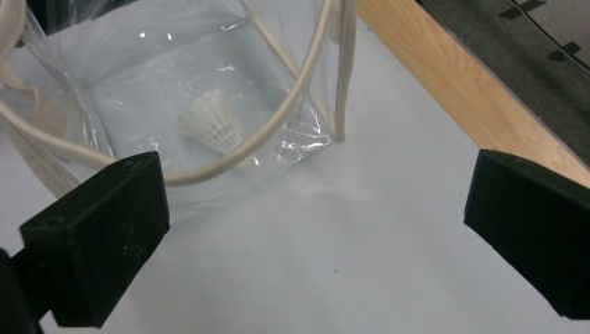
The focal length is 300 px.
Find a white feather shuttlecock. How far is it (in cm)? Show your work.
Pixel: (208, 121)
Opposite edges: (199, 140), (232, 107)
Apparent span = √((232 − 199)² + (140 − 107)²) = 47 px
Real span ≈ 5.3 cm
Depth = focal length × real span / apparent span = 300 × 5.3 / 47 = 33.8 cm
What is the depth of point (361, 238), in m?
0.296
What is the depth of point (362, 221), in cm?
30.1
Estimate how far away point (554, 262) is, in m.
0.067
